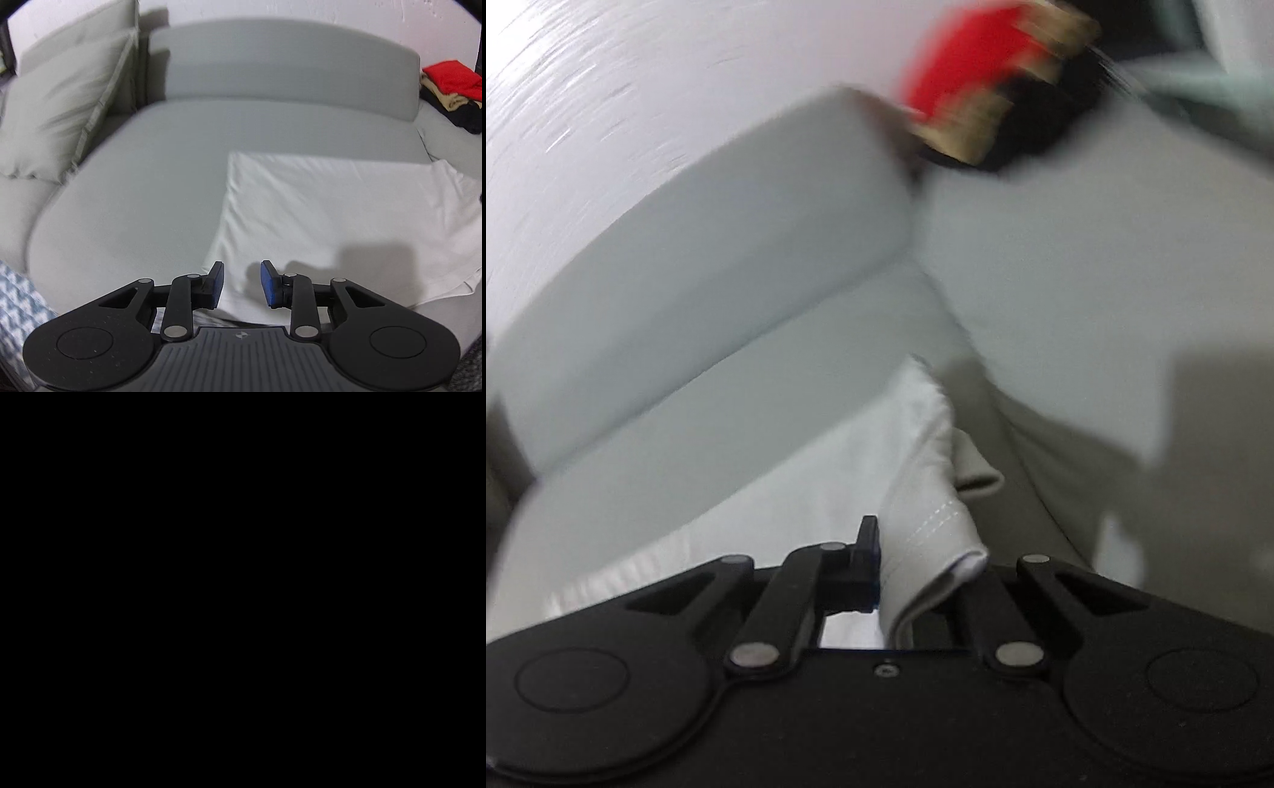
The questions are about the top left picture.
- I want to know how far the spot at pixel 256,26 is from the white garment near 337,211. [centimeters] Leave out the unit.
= 54.8
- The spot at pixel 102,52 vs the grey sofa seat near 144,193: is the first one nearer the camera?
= No.
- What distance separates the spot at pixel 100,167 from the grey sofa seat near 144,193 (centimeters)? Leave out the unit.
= 16.6
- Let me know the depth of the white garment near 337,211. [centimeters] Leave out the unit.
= 26.9
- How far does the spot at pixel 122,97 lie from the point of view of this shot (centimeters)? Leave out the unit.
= 54.4
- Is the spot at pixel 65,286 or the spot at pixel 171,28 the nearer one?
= spot at pixel 65,286
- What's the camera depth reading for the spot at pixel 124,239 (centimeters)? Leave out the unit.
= 24.7
